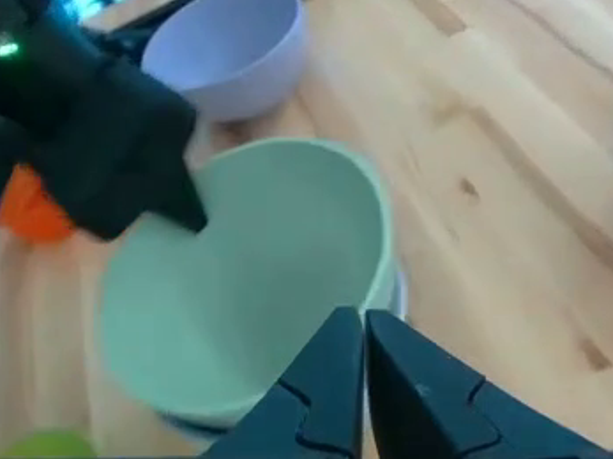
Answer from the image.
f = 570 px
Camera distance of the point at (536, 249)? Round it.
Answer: 36 cm
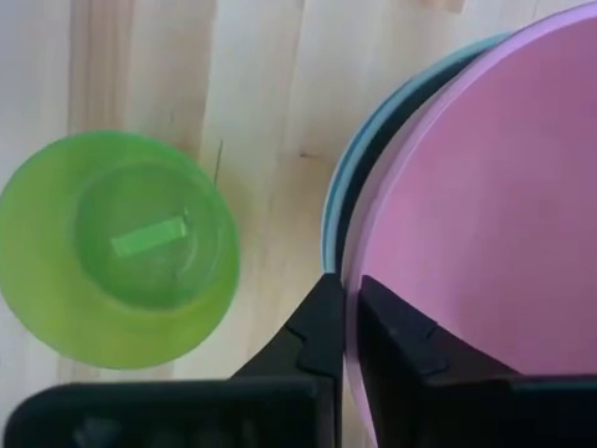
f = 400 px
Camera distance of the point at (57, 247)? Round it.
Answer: 23 cm
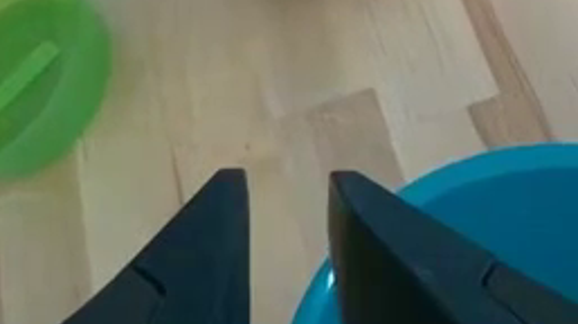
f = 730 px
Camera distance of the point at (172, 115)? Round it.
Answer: 32 cm
